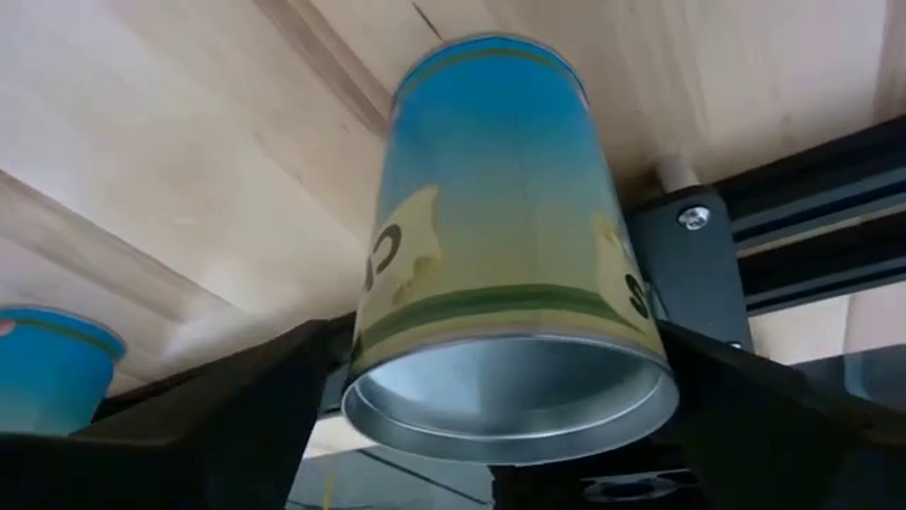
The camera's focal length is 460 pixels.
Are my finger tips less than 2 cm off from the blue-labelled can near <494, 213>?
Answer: Nope.
